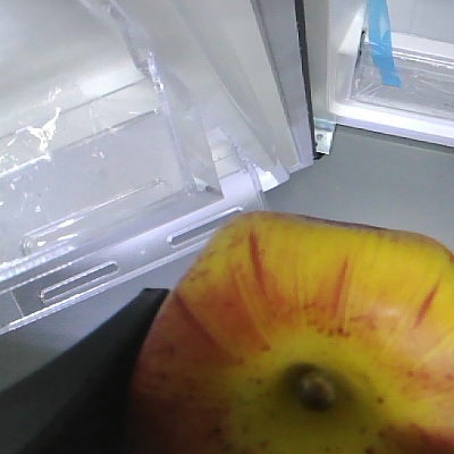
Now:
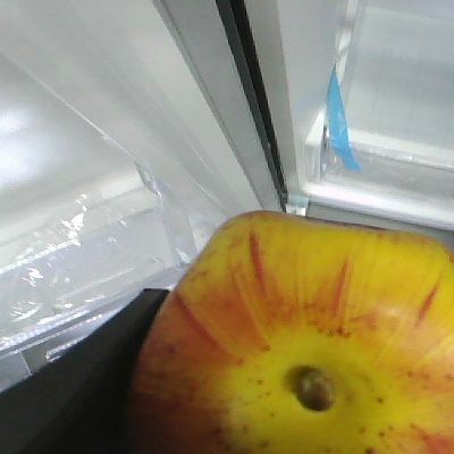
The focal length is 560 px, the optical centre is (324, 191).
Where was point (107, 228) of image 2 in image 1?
[91, 138]
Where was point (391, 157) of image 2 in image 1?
[441, 66]
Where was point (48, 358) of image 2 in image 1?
[41, 297]
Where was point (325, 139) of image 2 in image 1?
[362, 45]
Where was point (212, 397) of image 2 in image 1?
moved
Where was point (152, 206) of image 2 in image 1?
[153, 107]
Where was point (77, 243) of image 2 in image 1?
[51, 159]
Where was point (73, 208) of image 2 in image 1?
[43, 110]
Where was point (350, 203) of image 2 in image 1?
[383, 126]
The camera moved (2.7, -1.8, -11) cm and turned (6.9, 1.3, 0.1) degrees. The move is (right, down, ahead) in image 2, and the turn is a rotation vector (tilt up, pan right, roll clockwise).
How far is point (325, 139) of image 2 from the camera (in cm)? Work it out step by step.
In image 1: (362, 45)
Lens distortion: small
With the camera's turn undone = (362, 45) rotated by (-6.9, -1.3, -0.1) degrees = (348, 115)
Parallax in y = 115 − 139 = -24 px
Pixels from centre = 115 − 191 = -76 px
Depth = (focal length × move down − pixels from centre × move ahead) ÷ parallax = (560 × (-1.8) − (-76) × (-11)) ÷ (-24) = (-1008 − 836) ÷ (-24) = -1844 ÷ (-24) = 76.8 cm
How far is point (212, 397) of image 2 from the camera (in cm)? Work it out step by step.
In image 1: it moved, so can't triangulate
Estimated depth ≈ 8.8 cm
